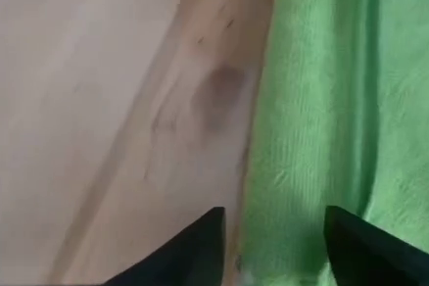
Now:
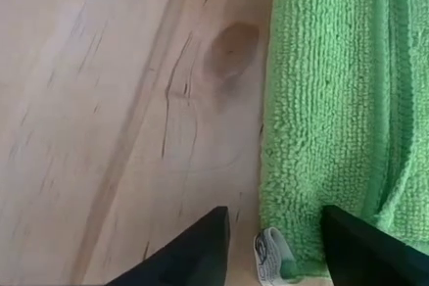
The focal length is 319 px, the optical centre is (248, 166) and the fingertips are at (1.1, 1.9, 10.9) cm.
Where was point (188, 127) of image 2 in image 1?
[172, 156]
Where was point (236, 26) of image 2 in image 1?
[224, 70]
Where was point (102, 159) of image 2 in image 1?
[89, 174]
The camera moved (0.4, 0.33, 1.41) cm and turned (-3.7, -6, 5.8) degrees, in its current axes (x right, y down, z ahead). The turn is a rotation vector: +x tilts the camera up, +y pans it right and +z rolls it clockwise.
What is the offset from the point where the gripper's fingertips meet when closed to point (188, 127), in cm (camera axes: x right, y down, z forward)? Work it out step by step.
Match in image 1: (172, 156)
Lens distortion: small
With the camera's turn undone = (172, 156) rotated by (3.7, 6, -5.8) degrees = (205, 142)
Parallax in x = 205 - 188 = 17 px
Pixels from centre = 205 - 248 = -43 px
Depth = (focal length * move right - pixels from centre * move ahead) / parallax = (319 * 0.4 - (-43) * 1.41) / 17 = (127.6 - (-60.63)) / 17 = 188.23 / 17 = 11.1 cm
Right of the camera = (x - centre x) * depth / focal length = (188 - 248) * 11.1 / 319 = -2.1 cm
Down from the camera = (y - centre y) * depth / focal length = (127 - 166) * 11.1 / 319 = -1.4 cm
Offset = (right, down, depth) - fingertips = (-2.1, -1.4, 11.1) - (1.1, 1.9, 10.9) = (-3.2, -3.3, 0.2) cm
Between the fingers? no
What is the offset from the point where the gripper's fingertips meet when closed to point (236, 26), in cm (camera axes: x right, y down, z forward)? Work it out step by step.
Match in image 1: (224, 70)
Lens distortion: small
With the camera's turn undone = (224, 70) rotated by (3.7, 6, -5.8) degrees = (246, 49)
Parallax in y = 49 - 26 = 23 px
Pixels from centre = 49 - 166 = -117 px
Depth = (focal length * move down - pixels from centre * move ahead) / parallax = (319 * 0.33 - (-117) * 1.41) / 23 = (105.27 - (-164.97)) / 23 = 270.24 / 23 = 11.7 cm
Right of the camera = (x - centre x) * depth / focal length = (236 - 248) * 11.7 / 319 = -0.4 cm
Down from the camera = (y - centre y) * depth / focal length = (26 - 166) * 11.7 / 319 = -5.1 cm
Offset = (right, down, depth) - fingertips = (-0.4, -5.1, 11.7) - (1.1, 1.9, 10.9) = (-1.5, -7.0, 0.8) cm
Between the fingers? no
